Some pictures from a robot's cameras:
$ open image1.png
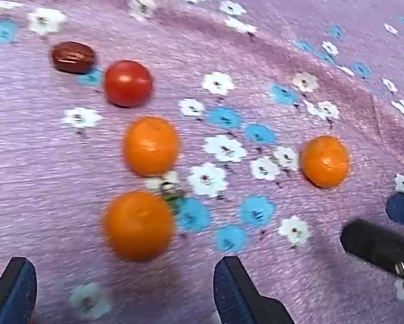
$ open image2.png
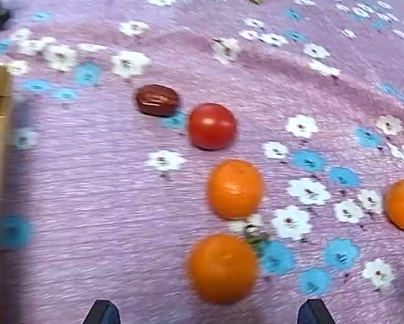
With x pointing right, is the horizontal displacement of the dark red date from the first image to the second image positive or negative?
Positive
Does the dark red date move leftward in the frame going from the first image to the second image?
No
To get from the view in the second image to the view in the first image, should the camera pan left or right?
Right
